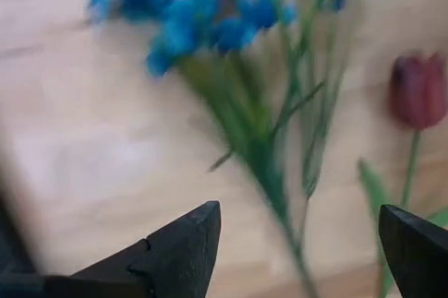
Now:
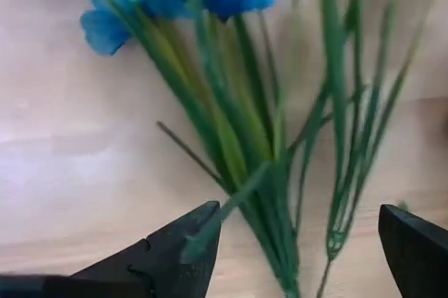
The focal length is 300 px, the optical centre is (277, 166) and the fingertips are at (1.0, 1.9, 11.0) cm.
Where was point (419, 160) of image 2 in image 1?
[369, 128]
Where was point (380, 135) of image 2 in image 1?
[332, 114]
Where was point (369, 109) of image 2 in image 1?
[321, 98]
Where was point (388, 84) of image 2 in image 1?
[335, 81]
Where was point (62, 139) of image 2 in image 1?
[129, 133]
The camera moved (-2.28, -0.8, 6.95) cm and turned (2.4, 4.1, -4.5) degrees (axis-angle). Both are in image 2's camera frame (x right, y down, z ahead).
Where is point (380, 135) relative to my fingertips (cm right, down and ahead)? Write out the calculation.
Match in image 1: (332, 114)
Lens distortion: small
With the camera's turn undone = (332, 114) rotated by (-2.4, -4.1, 4.5) degrees = (313, 131)
Parallax in x = 313 - 380 = -67 px
Pixels from centre = 313 - 277 = 36 px
Depth = (focal length · move right - pixels from centre · move ahead) / parallax = (300 · (-2.28) - 36 · 6.95) / (-67) = (-684 - 250.2) / (-67) = -934.2 / (-67) = 13.9 cm
Right of the camera = (x - centre x) · depth / focal length = (380 - 277) · 13.9 / 300 = 4.8 cm
Down from the camera = (y - centre y) · depth / focal length = (135 - 166) · 13.9 / 300 = -1.4 cm
Offset = (right, down, depth) - fingertips = (4.8, -1.4, 13.9) - (1.0, 1.9, 11.0) = (3.8, -3.3, 2.9) cm
Between the fingers? no
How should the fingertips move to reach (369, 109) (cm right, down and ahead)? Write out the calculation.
Match in image 1: (321, 98)
Lens distortion: small
With the camera's turn undone = (321, 98) rotated by (-2.4, -4.1, 4.5) degrees = (304, 114)
Parallax in x = 304 - 369 = -65 px
Pixels from centre = 304 - 277 = 27 px
Depth = (focal length · move right - pixels from centre · move ahead) / parallax = (300 · (-2.28) - 27 · 6.95) / (-65) = (-684 - 187.65) / (-65) = -871.65 / (-65) = 13.4 cm
Right of the camera = (x - centre x) · depth / focal length = (369 - 277) · 13.4 / 300 = 4.1 cm
Down from the camera = (y - centre y) · depth / focal length = (109 - 166) · 13.4 / 300 = -2.5 cm
Offset = (right, down, depth) - fingertips = (4.1, -2.5, 13.4) - (1.0, 1.9, 11.0) = (3.1, -4.4, 2.4) cm
Between the fingers? no
